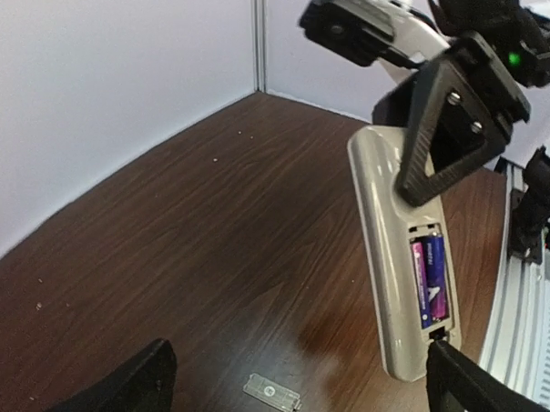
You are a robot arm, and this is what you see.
Query: sideways offset the battery at pixel (415, 246) vs gripper
Result: 5.4 centimeters right, more or less.
Query: How far forward is the battery at pixel (415, 246), measured from the fingertips along where the gripper points?
Result: It's 5.4 centimeters.
